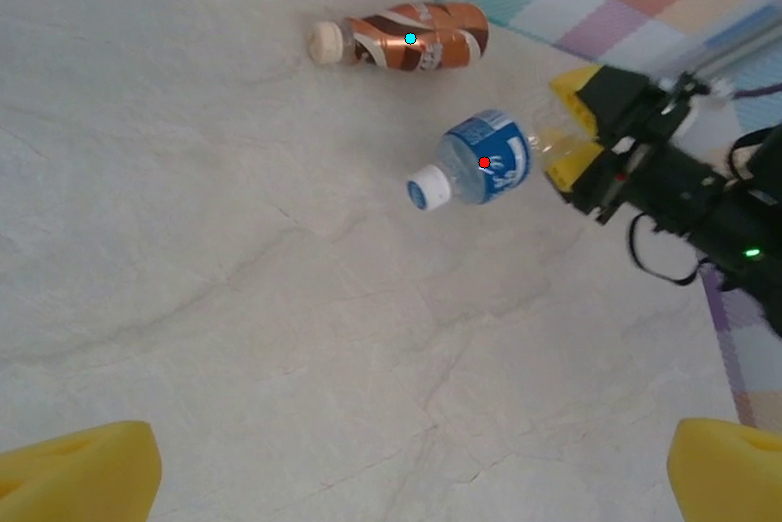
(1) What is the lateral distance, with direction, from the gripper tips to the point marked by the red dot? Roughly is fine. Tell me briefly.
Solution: About 5 centimeters to the right, I think.
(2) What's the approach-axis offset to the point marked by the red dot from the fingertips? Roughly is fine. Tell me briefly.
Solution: Something like 29 centimeters.
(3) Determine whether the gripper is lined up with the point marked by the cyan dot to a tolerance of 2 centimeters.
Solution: No
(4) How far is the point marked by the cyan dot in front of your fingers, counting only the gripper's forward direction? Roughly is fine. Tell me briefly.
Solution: Roughly 40 centimeters ahead of the tips.
